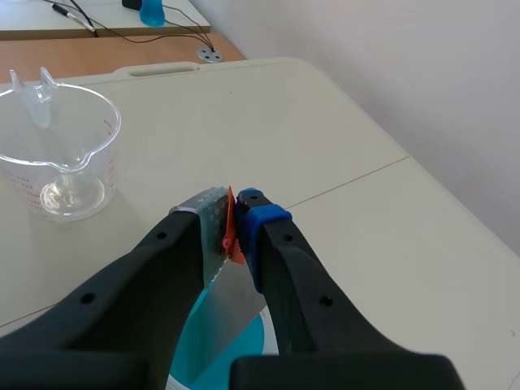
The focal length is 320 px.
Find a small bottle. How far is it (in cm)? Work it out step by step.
Position in the image: (150, 12)
Edges: (140, 13), (163, 13)
Span in the image = 163 - 140 = 23 px
Physical span ≈ 6.5 cm
Depth = focal length * physical span / span in the image = 320 * 6.5 / 23 = 90.4 cm
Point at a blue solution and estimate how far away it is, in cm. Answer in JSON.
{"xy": [248, 343], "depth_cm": 22.9}
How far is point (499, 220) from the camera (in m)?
0.528
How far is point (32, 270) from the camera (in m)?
0.243
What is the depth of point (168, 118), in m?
0.388
